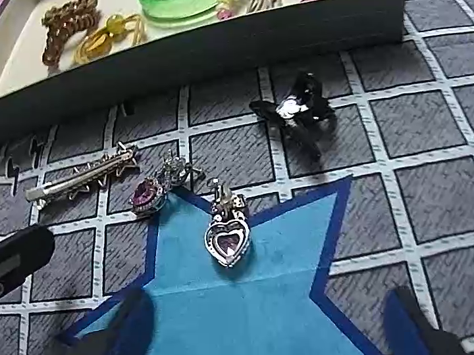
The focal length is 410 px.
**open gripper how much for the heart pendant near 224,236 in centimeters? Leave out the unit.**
1.8

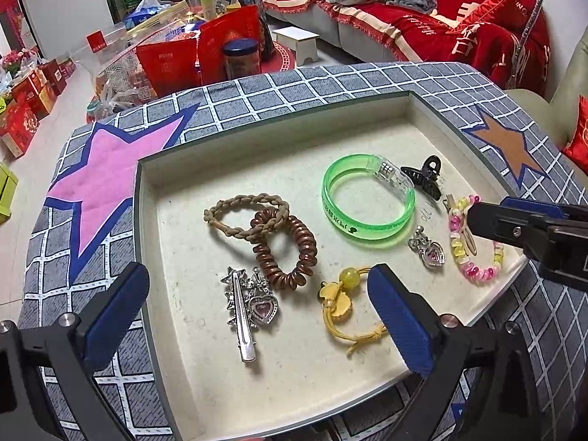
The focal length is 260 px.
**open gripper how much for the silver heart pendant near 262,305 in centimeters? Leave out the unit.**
1.7

